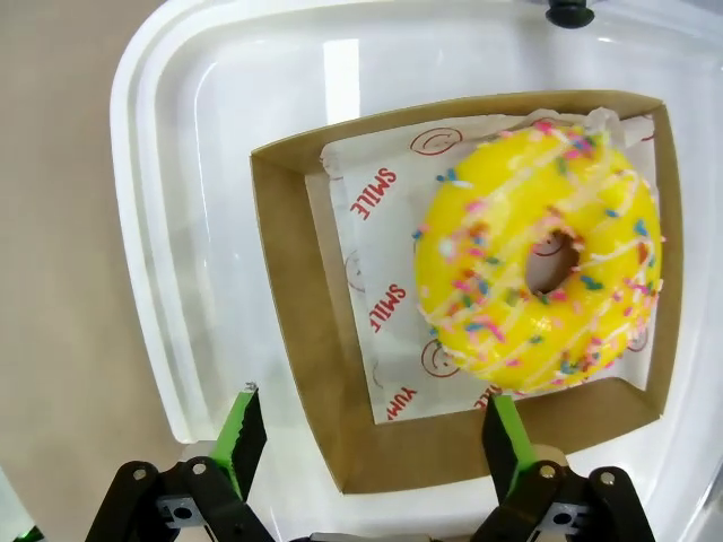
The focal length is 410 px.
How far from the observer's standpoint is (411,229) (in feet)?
0.473

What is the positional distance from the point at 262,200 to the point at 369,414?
3.96 inches

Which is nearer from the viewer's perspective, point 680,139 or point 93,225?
point 680,139

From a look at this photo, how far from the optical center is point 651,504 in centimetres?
18.5

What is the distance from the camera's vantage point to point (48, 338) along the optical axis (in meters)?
0.181

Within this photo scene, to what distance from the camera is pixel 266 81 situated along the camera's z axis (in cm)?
12.9

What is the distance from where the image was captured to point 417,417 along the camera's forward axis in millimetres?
168

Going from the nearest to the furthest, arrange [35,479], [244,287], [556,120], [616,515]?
1. [616,515]
2. [556,120]
3. [244,287]
4. [35,479]

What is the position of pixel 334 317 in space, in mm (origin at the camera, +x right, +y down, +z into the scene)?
(-10, 14, 155)

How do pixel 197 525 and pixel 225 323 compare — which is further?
pixel 225 323

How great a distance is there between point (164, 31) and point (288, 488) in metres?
0.208

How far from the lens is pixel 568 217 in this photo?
115mm

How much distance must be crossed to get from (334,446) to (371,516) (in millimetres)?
73

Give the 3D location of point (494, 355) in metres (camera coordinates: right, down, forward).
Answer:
(0.043, 0.024, 0.126)

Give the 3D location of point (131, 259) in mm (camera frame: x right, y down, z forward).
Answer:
(-82, -8, 130)

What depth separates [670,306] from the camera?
0.125 meters

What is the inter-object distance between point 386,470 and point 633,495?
9.9cm

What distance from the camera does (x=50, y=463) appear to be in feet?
0.704

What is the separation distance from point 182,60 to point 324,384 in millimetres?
130

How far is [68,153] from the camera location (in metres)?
0.151

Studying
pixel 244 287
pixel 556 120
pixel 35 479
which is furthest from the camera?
pixel 35 479

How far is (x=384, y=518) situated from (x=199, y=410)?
0.370ft
